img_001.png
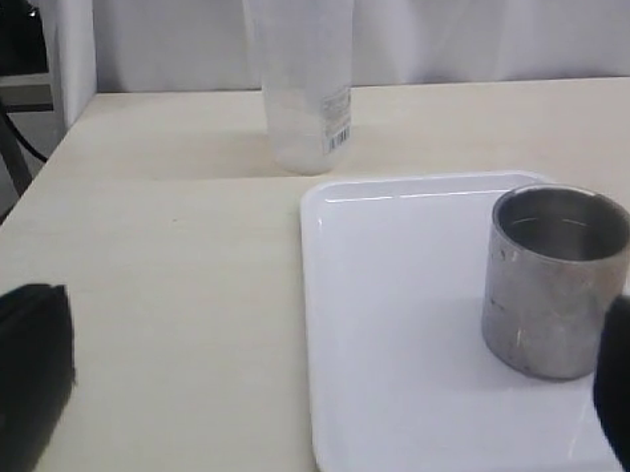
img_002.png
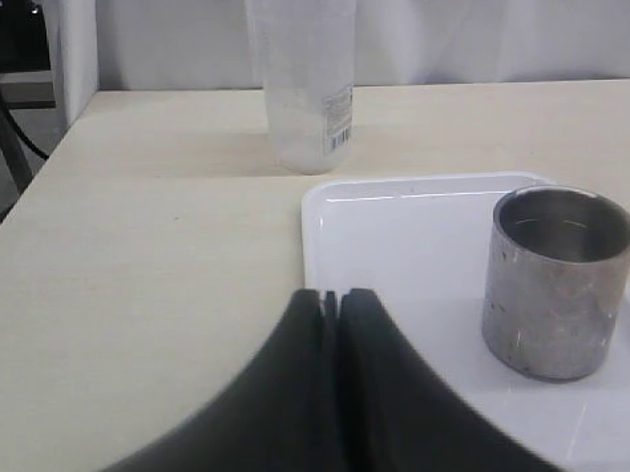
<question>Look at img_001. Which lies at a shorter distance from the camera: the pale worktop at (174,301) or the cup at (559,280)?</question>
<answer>cup</answer>
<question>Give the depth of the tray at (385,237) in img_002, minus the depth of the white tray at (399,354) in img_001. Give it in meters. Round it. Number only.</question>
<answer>0.09</answer>
